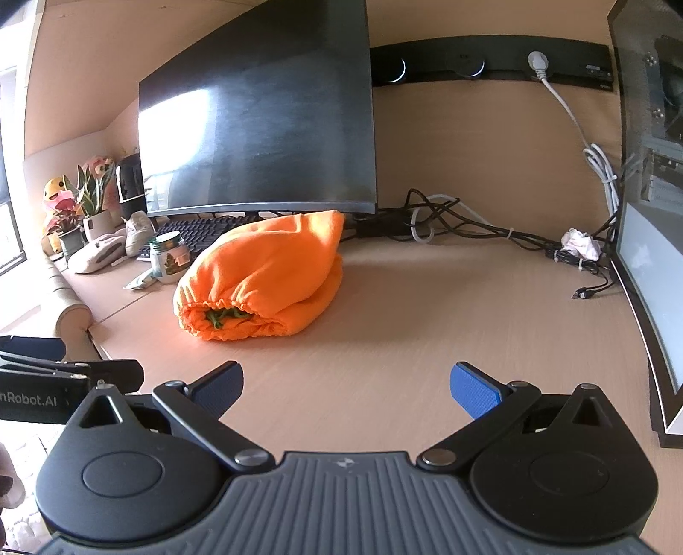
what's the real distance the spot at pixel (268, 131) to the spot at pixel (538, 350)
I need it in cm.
49.9 cm

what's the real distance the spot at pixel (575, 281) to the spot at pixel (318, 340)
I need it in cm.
37.6 cm

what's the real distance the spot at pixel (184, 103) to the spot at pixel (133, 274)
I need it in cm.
39.5 cm

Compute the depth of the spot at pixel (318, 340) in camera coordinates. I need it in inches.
13.6 in

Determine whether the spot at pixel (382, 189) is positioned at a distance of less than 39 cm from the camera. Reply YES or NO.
NO

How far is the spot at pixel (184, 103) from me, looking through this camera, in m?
0.528 m

